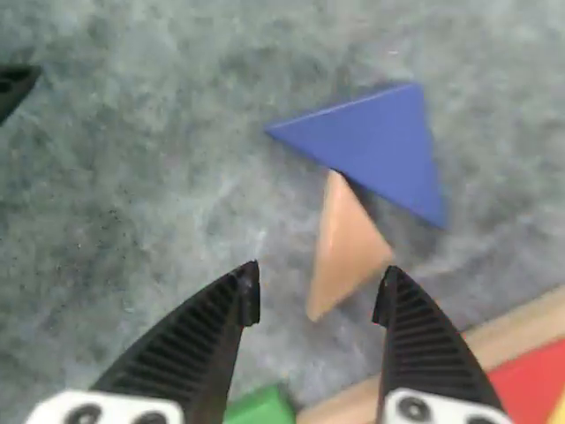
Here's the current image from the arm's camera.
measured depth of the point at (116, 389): 7.8cm
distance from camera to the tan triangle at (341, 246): 12.5cm
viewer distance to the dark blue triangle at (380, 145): 11.8cm
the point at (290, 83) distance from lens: 12.1cm
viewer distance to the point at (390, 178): 12.1cm
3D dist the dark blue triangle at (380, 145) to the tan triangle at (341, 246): 3.3cm
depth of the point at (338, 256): 12.6cm
